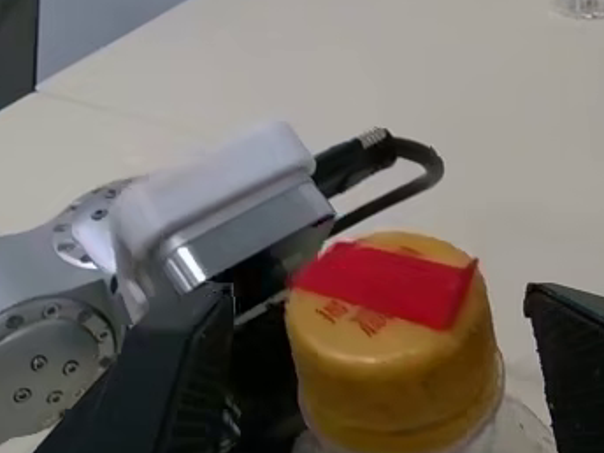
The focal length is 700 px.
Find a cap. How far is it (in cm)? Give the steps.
Position in the image: (394, 388)
Edge pixels: (295, 364), (492, 328)
Apparent size = √((492 - 295)² + (364 - 328)²) = 200 px
Physical size ≈ 2.6 cm
Distance from the camera = focal length · physical size / apparent size = 700 · 2.6 / 200 = 9.1 cm
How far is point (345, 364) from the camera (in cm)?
8.4
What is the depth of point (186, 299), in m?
0.095
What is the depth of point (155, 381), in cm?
7.2
